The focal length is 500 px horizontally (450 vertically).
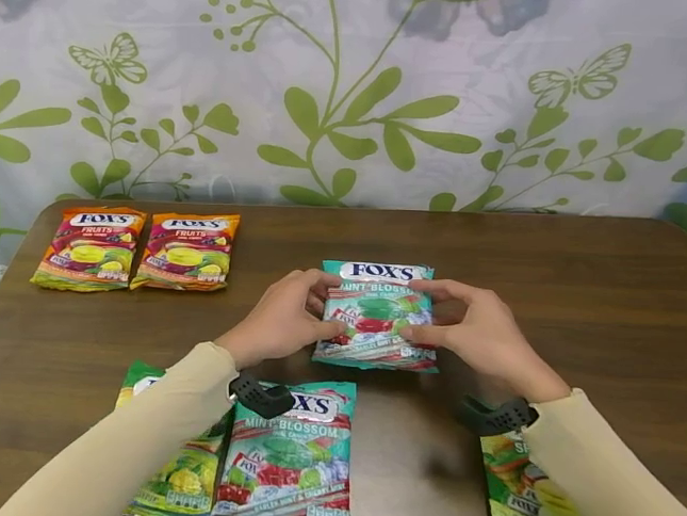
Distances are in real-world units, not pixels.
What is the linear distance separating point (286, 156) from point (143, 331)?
352 millimetres

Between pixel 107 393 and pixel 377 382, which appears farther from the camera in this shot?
pixel 377 382

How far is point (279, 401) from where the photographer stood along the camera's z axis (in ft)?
1.549

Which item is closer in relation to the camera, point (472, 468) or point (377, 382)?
point (472, 468)

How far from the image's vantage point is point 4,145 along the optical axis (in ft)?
2.182

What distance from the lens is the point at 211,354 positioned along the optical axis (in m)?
0.453

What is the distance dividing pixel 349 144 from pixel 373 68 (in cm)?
13.9

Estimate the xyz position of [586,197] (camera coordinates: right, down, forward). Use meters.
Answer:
(0.374, -0.108, 0.842)

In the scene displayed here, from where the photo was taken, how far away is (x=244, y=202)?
0.853 meters

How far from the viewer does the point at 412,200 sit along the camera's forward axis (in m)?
0.806

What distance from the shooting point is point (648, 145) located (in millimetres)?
754

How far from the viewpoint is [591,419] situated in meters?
0.454

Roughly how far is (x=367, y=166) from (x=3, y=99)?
535mm

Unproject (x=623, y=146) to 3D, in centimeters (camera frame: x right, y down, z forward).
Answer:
(38.4, -17.5, 75.0)

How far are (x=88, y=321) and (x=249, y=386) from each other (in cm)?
30.0

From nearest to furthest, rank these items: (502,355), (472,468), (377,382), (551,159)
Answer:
(502,355)
(472,468)
(377,382)
(551,159)

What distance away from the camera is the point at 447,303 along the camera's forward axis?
617mm

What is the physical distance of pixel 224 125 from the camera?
71.8 cm

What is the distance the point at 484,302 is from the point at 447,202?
12.50 inches

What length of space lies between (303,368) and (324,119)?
366 mm

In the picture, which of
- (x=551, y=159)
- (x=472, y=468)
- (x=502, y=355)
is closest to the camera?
(x=502, y=355)

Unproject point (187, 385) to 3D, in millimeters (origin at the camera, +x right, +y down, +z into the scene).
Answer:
(-137, 122, 433)
